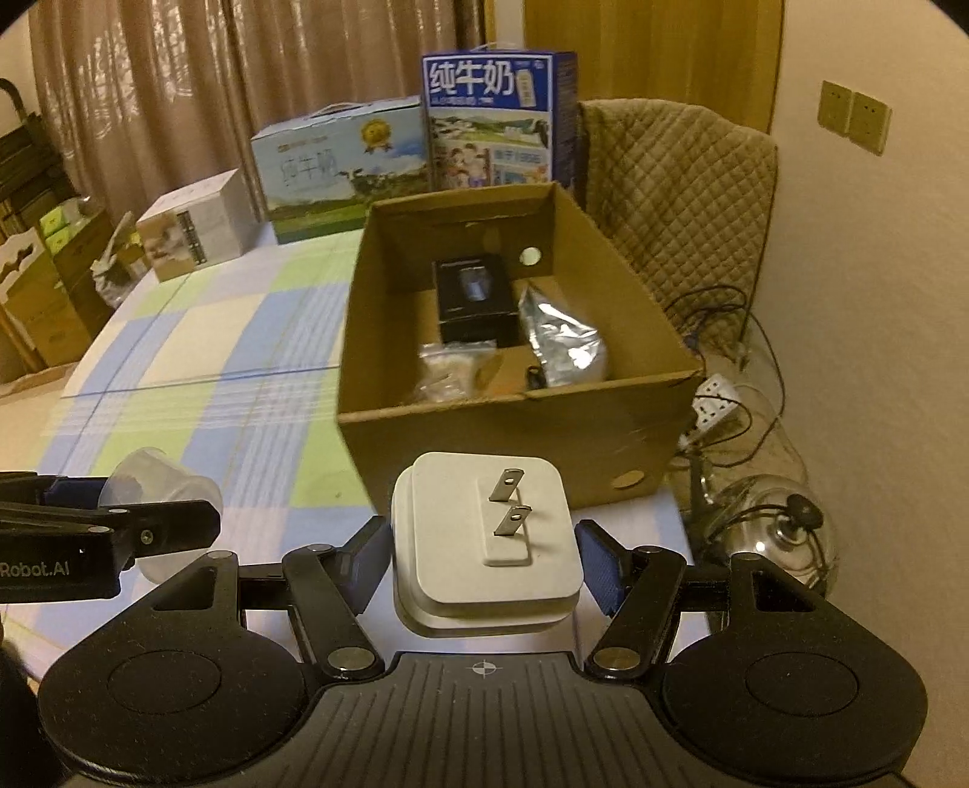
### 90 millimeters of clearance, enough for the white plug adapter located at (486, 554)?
Yes

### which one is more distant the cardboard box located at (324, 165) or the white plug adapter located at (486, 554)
The cardboard box

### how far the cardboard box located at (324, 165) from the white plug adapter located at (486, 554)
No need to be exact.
Around 27 inches

